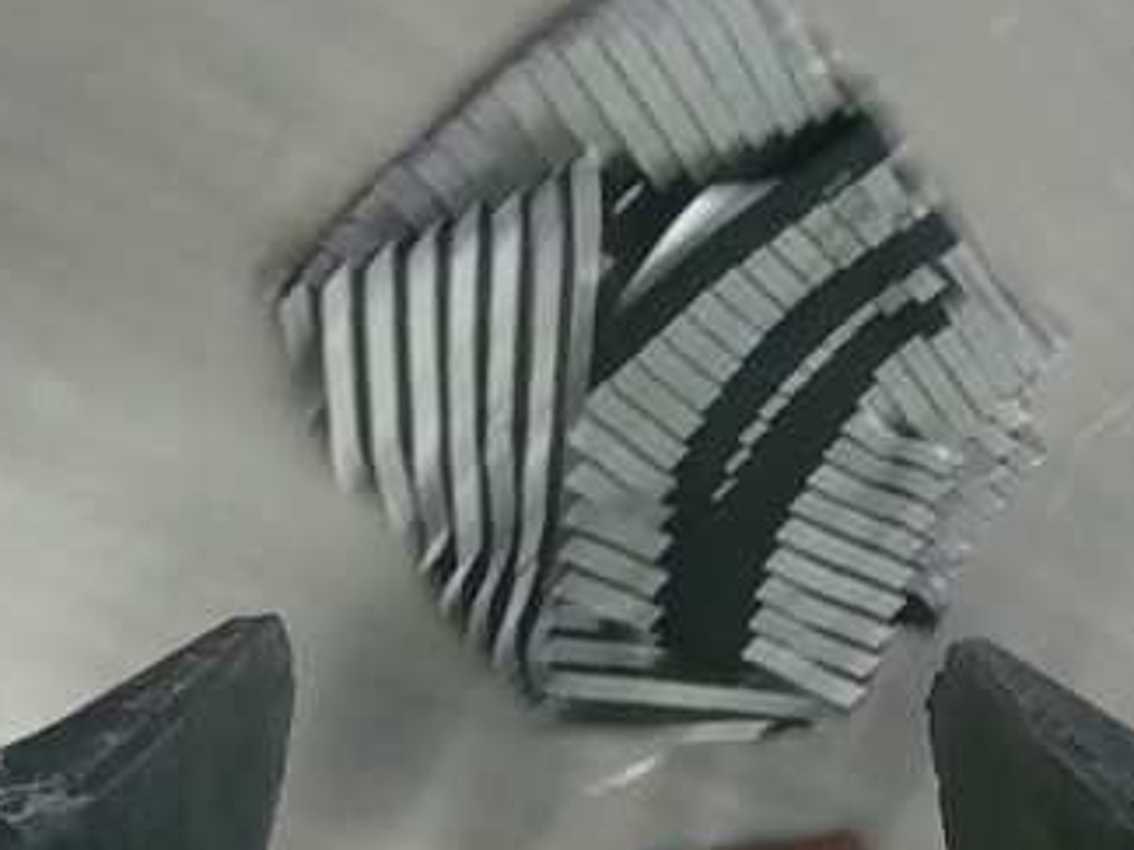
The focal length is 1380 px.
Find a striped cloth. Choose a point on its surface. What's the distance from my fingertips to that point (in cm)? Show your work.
Where the fingertips would meet: at (607, 655), depth ≈ 14.9 cm
Striped cloth: at (677, 372), depth ≈ 37.6 cm
Ahead = object depth − fingertip depth = 37.6 − 14.9 = 22.7 cm
Right of the fingertips ≈ 1.6 cm
Down from the fingertips ≈ -5.2 cm
Distance = √(ahead² + right² + down²) = √(22.7² + 1.6² + (-5.2)²) = 23.3 cm
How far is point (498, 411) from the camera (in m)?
0.34
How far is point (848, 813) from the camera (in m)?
0.46
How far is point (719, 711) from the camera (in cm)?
41.0
